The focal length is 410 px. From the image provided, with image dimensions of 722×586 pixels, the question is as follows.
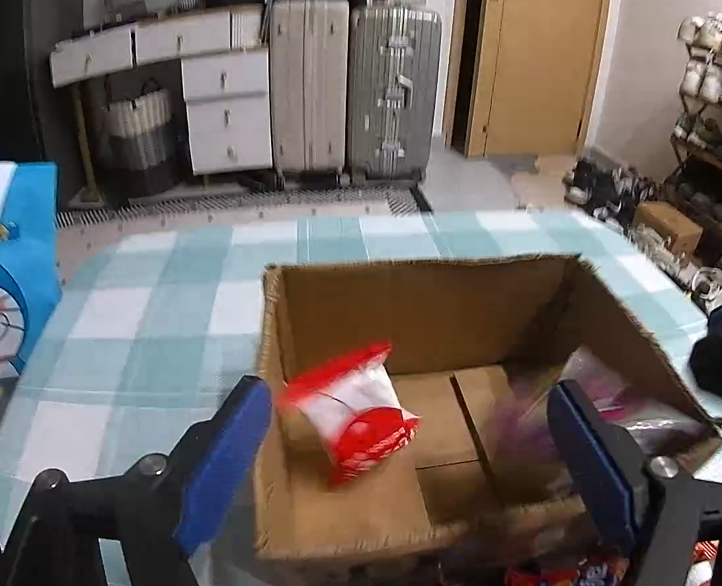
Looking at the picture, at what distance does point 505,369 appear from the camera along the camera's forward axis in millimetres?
404

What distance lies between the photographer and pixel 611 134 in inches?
110.06

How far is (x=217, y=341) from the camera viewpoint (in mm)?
450

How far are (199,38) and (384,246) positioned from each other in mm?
1985

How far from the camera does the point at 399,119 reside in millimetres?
2219

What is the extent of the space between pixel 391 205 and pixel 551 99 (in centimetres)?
181.6

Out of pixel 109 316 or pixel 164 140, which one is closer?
pixel 109 316

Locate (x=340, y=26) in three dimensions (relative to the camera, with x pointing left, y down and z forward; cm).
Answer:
(15.1, -143.1, 186.3)

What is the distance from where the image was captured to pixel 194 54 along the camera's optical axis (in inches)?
72.23

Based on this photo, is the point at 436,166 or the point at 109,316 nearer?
the point at 109,316

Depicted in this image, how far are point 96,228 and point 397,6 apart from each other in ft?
6.948

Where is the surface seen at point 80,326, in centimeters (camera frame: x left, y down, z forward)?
(38.2, 4.9, 45.6)

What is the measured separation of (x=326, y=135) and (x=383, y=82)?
1.471 ft

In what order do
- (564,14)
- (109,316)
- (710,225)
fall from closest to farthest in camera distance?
(109,316) → (710,225) → (564,14)

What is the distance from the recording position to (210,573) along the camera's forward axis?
0.247 metres

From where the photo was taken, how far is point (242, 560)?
10.25 inches

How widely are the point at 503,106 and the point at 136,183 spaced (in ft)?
8.607

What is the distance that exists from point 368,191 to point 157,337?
1939mm

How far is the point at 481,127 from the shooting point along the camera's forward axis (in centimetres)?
277.8

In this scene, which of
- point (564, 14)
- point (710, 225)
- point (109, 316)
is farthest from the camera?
point (564, 14)

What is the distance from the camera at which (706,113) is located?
5.396 feet

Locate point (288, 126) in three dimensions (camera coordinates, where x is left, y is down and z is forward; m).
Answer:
(0.434, -0.943, 2.178)

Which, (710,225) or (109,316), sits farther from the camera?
(710,225)
